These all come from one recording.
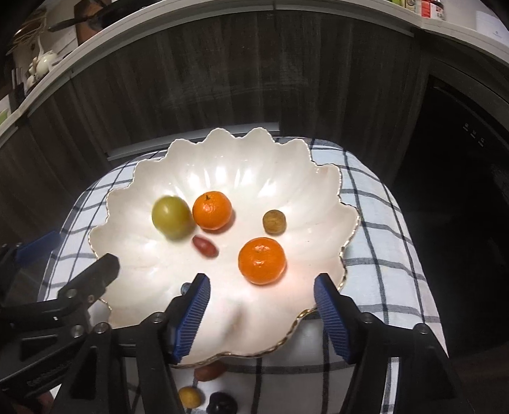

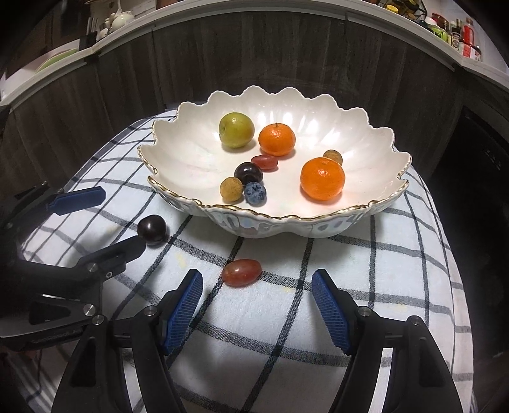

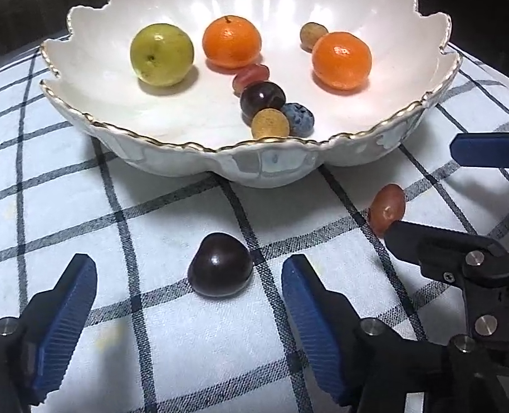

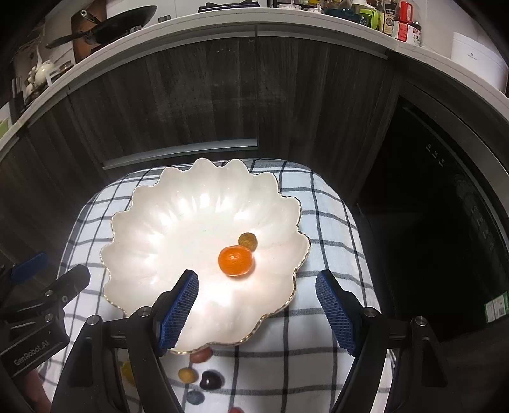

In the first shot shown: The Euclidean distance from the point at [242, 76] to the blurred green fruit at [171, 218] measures 39 centimeters.
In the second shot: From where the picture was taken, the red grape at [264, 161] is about 21 centimeters away.
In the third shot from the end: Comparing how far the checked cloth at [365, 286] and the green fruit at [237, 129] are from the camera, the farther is the green fruit.
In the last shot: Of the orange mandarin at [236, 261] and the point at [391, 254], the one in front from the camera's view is the orange mandarin at [236, 261].
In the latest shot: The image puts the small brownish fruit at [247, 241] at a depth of 27 centimeters.
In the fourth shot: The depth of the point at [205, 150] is 55 centimeters.
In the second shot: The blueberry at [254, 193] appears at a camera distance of 18 centimeters.
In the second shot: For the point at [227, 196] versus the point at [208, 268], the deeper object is the point at [227, 196].
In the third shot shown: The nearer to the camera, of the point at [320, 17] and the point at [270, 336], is the point at [270, 336].
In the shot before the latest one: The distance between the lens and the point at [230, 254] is 15 centimeters.
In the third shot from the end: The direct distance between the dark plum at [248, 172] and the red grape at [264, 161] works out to 4 centimeters.
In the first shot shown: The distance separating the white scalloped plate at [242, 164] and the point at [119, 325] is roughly 24 centimeters.
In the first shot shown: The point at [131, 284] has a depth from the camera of 19 centimeters.
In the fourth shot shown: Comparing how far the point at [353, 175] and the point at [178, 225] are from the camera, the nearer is the point at [178, 225].
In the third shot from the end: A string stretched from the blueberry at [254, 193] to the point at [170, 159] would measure 10 centimeters.
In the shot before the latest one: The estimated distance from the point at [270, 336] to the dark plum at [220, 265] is 4 centimeters.
